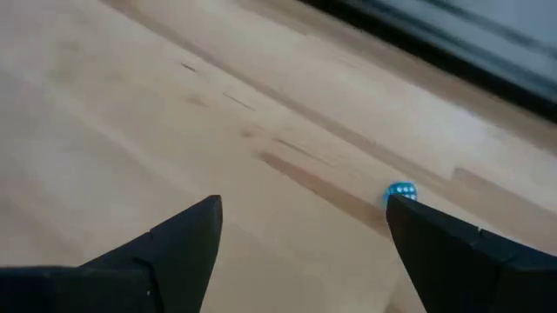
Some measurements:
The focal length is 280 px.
**Question:** Tell me the distance from the viewpoint to the surface at (x=58, y=225). Answer in a sentence.
**Answer:** The camera is 17 cm from the surface at (x=58, y=225).

**Question:** Tell me the distance from the viewpoint to the surface at (x=472, y=160). Answer in a sentence.
**Answer:** The camera is 20 cm from the surface at (x=472, y=160).

**Question:** Tell me the distance from the viewpoint to the surface at (x=463, y=102). Answer in a sentence.
**Answer:** The camera is 21 cm from the surface at (x=463, y=102).

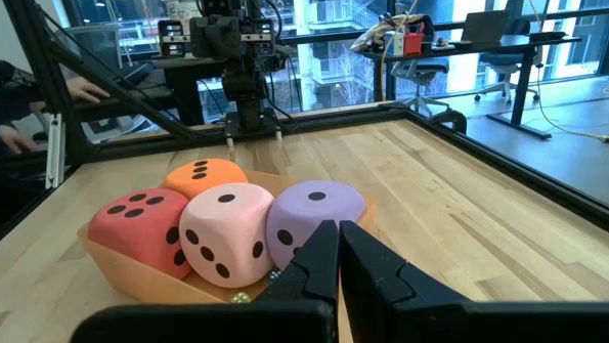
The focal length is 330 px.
**Question:** Tell me the distance from the viewpoint to the surface at (x=600, y=182). Answer in a sentence.
**Answer:** The camera is 210 cm from the surface at (x=600, y=182).

**Question:** Tell me the distance from the viewpoint to the surface at (x=368, y=39). Answer in a sentence.
**Answer:** The camera is 269 cm from the surface at (x=368, y=39).

**Question:** Tell me the distance from the viewpoint to the surface at (x=147, y=277). Answer in a sentence.
**Answer:** The camera is 29 cm from the surface at (x=147, y=277).

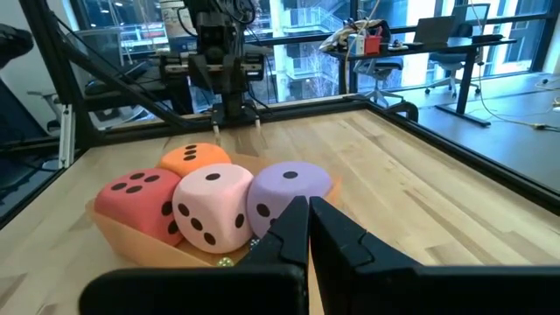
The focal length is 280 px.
**Question:** Tell me the distance from the viewpoint to the surface at (x=73, y=194). Answer in a sentence.
**Answer:** The camera is 48 cm from the surface at (x=73, y=194).

**Question:** Tell me the distance from the viewpoint to the surface at (x=196, y=239). Answer in a sentence.
**Answer:** The camera is 32 cm from the surface at (x=196, y=239).

**Question:** Tell me the distance from the viewpoint to the surface at (x=497, y=126). Answer in a sentence.
**Answer:** The camera is 283 cm from the surface at (x=497, y=126).

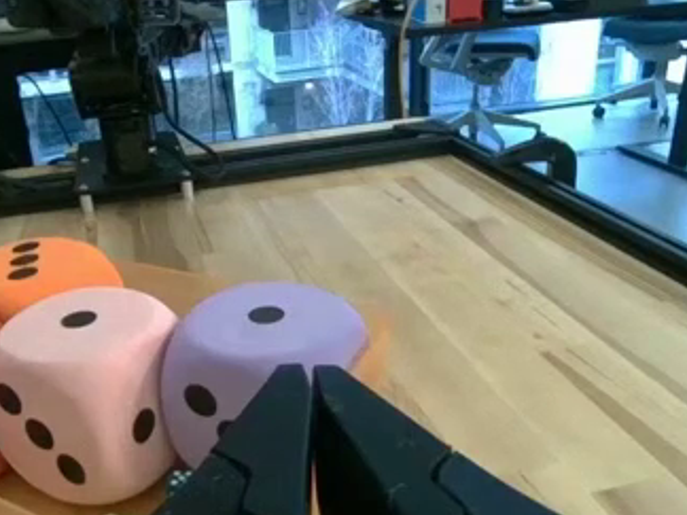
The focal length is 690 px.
**Question:** Tell me the distance from the viewpoint to the surface at (x=138, y=94). Answer in a sentence.
**Answer:** The camera is 68 cm from the surface at (x=138, y=94).

**Question:** Tell me the distance from the viewpoint to the surface at (x=289, y=51). Answer in a sentence.
**Answer:** The camera is 333 cm from the surface at (x=289, y=51).

**Question:** Tell me the distance from the viewpoint to the surface at (x=429, y=444). Answer in a sentence.
**Answer:** The camera is 8 cm from the surface at (x=429, y=444).

